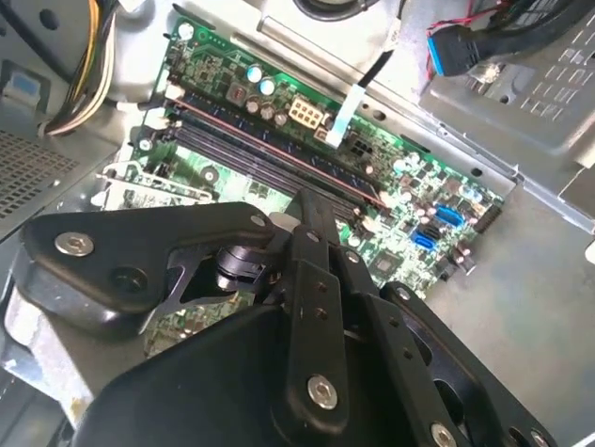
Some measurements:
Operator: In this image, which is closer: the spot at pixel (360, 134) or the spot at pixel (528, 122)?
Robot: That's the spot at pixel (528, 122).
Operator: In this image, which is closer: the spot at pixel (208, 350) or the thin reddish-edged strip at (278, 148)?
Robot: That's the spot at pixel (208, 350).
Operator: In this image, which is closer: the spot at pixel (238, 372) or the spot at pixel (176, 59)?
Robot: That's the spot at pixel (238, 372).
Operator: In this image, which is closer: the spot at pixel (342, 21) or the spot at pixel (227, 340)?
Robot: That's the spot at pixel (227, 340).
Operator: Work out how far the spot at pixel (342, 21) is from the thin reddish-edged strip at (278, 148). Measure in cm.
Robot: I get 8.5 centimetres.
